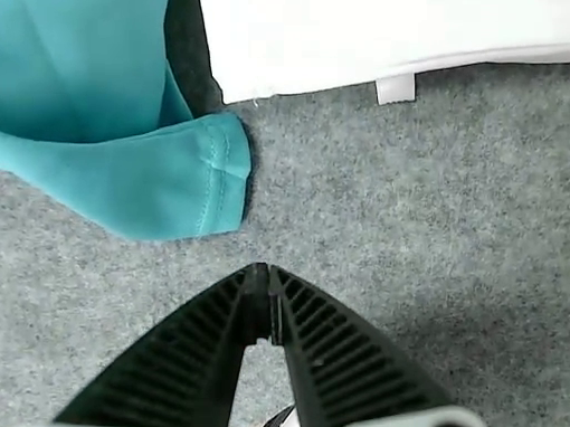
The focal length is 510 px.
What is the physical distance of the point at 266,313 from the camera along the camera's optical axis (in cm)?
12.3

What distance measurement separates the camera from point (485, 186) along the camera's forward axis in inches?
7.98

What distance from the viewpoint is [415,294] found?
0.22 metres

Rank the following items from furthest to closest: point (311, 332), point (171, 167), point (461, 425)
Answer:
point (171, 167), point (311, 332), point (461, 425)

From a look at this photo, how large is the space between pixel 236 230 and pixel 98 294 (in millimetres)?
69

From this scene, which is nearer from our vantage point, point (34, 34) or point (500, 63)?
point (34, 34)

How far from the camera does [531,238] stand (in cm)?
20.9

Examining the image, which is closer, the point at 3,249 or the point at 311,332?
the point at 311,332

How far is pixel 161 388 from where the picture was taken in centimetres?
8.9

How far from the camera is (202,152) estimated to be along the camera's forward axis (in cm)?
18.0

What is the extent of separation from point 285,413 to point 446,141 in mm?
141

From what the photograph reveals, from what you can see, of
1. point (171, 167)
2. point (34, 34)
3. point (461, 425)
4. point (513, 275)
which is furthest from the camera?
point (513, 275)

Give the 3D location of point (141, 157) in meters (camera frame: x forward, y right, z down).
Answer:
(0.160, -0.045, -0.018)

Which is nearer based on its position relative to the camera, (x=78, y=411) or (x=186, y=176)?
(x=78, y=411)

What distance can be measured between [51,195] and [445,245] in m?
0.15

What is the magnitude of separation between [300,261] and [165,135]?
82 millimetres

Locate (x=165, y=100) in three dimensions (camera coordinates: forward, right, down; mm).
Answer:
(180, -42, -40)

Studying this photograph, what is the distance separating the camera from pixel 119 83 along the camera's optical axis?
159 mm

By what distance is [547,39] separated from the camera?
166 millimetres

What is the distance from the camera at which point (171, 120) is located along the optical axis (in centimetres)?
18.5

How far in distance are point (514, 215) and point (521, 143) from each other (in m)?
0.03

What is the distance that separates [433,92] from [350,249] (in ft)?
0.23

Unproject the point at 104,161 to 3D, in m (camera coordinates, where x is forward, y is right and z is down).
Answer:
(0.149, -0.053, -0.015)
